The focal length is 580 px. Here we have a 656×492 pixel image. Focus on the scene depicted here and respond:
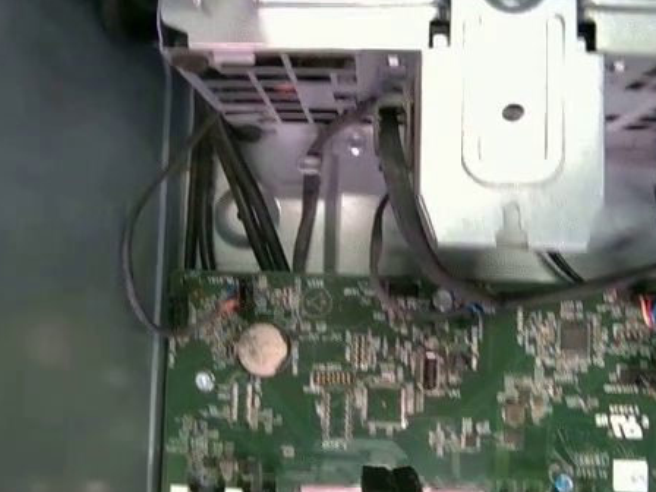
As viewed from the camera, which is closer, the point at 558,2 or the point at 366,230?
the point at 558,2

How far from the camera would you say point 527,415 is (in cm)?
22.6

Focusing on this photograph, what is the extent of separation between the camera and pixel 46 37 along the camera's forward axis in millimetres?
149

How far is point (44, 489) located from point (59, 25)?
0.12m

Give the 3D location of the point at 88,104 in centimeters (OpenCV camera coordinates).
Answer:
(-7.1, -4.2, 17.2)

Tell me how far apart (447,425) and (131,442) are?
0.393ft

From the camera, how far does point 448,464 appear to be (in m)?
0.23

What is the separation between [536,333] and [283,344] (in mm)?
100

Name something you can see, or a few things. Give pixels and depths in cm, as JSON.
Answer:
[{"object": "drive cage", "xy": [520, 128], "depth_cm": 15.0}, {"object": "board", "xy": [564, 363], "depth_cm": 22.6}]

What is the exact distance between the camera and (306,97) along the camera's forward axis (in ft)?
0.68

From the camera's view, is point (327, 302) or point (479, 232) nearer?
point (479, 232)

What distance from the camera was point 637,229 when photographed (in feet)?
0.78

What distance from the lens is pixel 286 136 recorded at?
0.836 ft

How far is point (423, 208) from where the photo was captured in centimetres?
15.2

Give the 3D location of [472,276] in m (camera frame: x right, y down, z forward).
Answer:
(0.060, 0.013, 0.241)

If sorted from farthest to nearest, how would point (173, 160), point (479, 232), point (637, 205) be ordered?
point (637, 205) → point (173, 160) → point (479, 232)

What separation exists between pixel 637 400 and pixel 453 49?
160 millimetres

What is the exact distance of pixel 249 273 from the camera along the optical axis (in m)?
0.24
